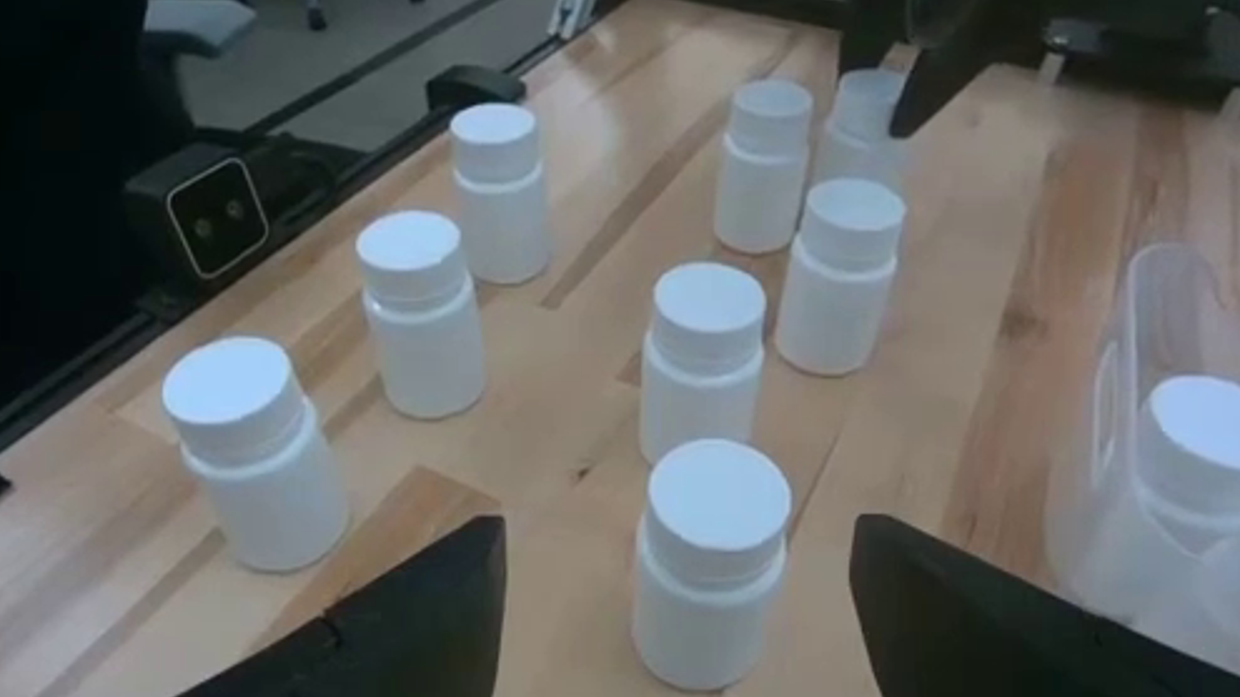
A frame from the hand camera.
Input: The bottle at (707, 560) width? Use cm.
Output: 3.7 centimetres, roughly.
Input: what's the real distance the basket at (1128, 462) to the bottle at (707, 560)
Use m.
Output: I get 0.121 metres.
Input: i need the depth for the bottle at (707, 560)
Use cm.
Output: It's 19.6 centimetres away.
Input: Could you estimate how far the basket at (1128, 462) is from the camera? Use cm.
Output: 21.8 centimetres, roughly.
